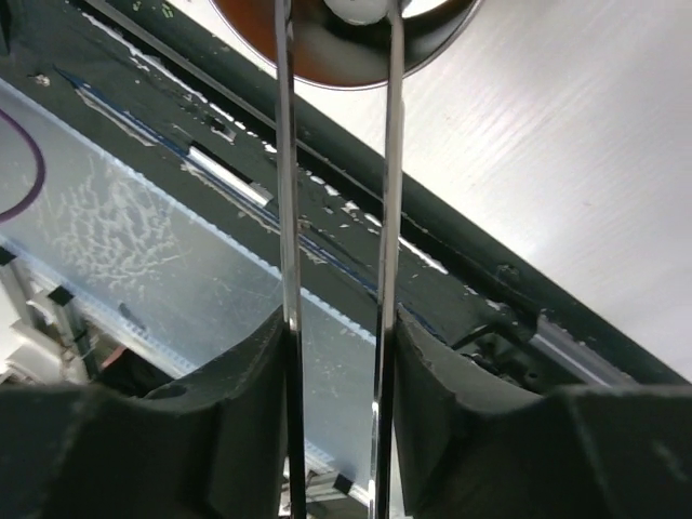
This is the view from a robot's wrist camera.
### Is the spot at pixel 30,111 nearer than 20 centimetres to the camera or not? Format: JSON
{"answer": false}

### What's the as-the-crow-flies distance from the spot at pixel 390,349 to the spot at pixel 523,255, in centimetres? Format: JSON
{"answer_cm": 16.4}

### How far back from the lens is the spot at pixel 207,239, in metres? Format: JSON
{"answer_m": 0.385}

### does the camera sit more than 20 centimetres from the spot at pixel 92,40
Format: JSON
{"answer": true}

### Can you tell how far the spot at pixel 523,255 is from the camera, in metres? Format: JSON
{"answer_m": 0.254}

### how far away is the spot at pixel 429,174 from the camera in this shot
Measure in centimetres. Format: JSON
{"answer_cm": 24.5}

